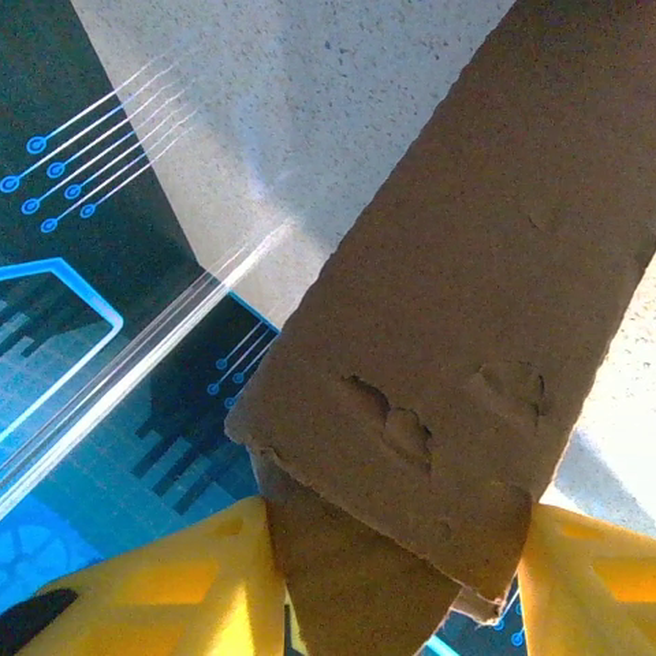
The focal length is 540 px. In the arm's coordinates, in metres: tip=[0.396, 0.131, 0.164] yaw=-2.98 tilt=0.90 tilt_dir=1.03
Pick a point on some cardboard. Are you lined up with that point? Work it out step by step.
Cardboard: at (425, 381)
Going straight down, the gripper lands at: (406, 532)
Gap right in the picture ≈ -0.011 m (as if seen from straight overhead; perspective puts the point's pixel right of the landing spot)
Gap up in the picture ≈ 0.017 m
Picture right, in the arm's axes = (cos(yaw), sin(yaw)) = (cos(-2.98), sin(-2.98)) = (-0.987, -0.161)
Picture up, in the arm's axes = (-sin(yaw), cos(yaw)) = (0.161, -0.987)
Move = gap right × picture right + gap up × picture up = -0.011 × (-0.987, -0.161) + 0.017 × (0.161, -0.987) = (0.014, -0.015) m
Goal = tip + move = (0.396, 0.131) + (0.014, -0.015) = (0.410, 0.116) m
Distance to move = √(0.014² + (-0.015)²) = 0.021 m
Lined up (within 0.02 m)? 0.021 ≥ 0.02, so no
